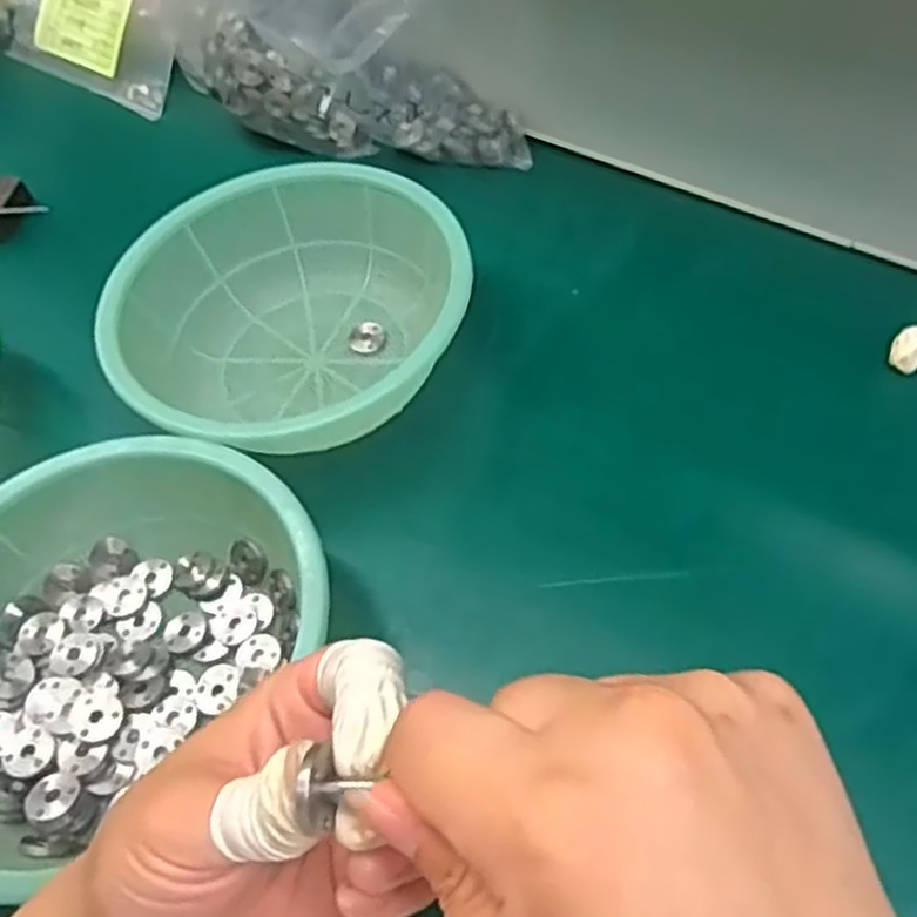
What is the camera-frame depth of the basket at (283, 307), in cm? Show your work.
Opposite edges: (96, 307), (468, 307)
Physical size parallel to the image plane ~ 20.0 cm
Size in pixels = 468 - 96 = 372 px
Focal length ~ 890 px
Depth = focal length * physical size / size in pixels = 890 * 20.0 / 372 = 47.8 cm
